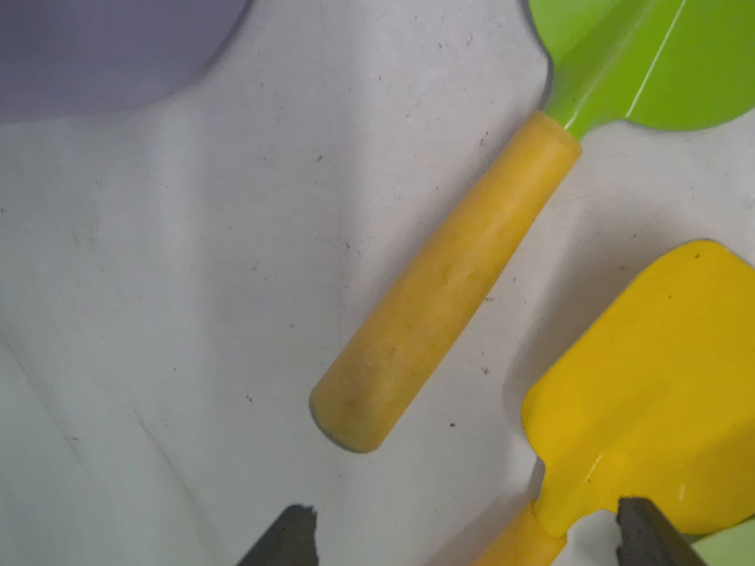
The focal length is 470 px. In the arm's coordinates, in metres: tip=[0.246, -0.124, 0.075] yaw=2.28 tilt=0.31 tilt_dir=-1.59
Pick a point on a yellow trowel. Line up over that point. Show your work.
Yellow trowel: at (713, 396)
Going straight down, the gripper lands at: (483, 365)
Error right in the picture ≈ 0.065 m
Error up in the picture ≈ 0.002 m
Picture right, in the arm's axes = (cos(yaw), sin(yaw)) = (cos(2.28), sin(2.28)) = (-0.651, 0.759)
Picture up, in the arm's axes = (-sin(yaw), cos(yaw)) = (-0.759, -0.651)
Move = error right × picture right + error up × picture up = 0.065 × (-0.651, 0.759) + 0.002 × (-0.759, -0.651) = (-0.044, 0.048) m
Target = tip + move = (0.246, -0.124) + (-0.044, 0.048) = (0.202, -0.076) m
Length of the move = √((-0.044)² + 0.048²) = 0.065 m
Lined up before moving (within 0.02 m)? 0.065 ≥ 0.02, so no
